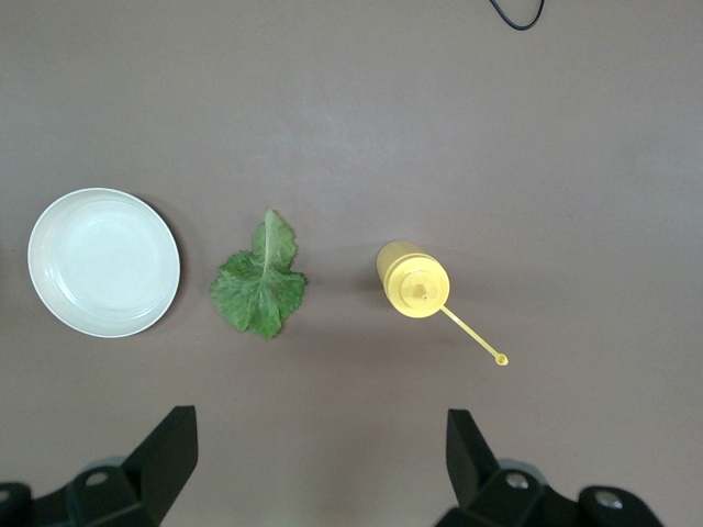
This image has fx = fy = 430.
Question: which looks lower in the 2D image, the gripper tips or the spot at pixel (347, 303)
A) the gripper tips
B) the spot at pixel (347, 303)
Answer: A

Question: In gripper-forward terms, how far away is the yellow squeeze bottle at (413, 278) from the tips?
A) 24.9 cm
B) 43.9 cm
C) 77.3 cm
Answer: A

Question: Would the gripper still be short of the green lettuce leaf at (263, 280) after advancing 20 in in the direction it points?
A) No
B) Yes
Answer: A

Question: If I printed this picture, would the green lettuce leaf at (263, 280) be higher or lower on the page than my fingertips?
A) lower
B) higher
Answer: B

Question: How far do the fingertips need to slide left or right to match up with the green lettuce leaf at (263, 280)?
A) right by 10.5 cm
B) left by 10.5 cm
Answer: B

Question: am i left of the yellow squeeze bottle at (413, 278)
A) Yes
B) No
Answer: A

